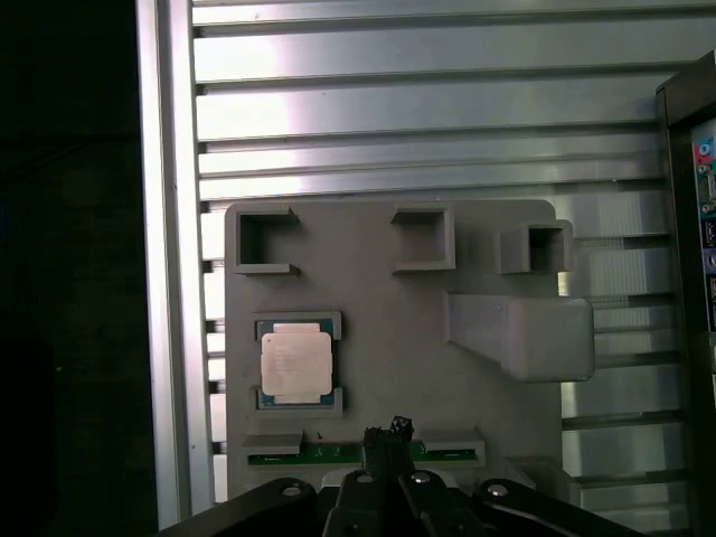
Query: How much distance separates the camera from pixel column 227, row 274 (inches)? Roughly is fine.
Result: About 11 in
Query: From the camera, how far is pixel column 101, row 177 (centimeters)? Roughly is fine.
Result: About 112 cm
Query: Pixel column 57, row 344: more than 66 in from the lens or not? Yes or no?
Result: No
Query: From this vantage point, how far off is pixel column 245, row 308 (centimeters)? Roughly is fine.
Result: About 29 cm
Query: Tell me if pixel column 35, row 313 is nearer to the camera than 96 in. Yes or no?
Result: Yes
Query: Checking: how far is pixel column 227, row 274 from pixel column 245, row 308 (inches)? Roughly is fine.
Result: About 1 in
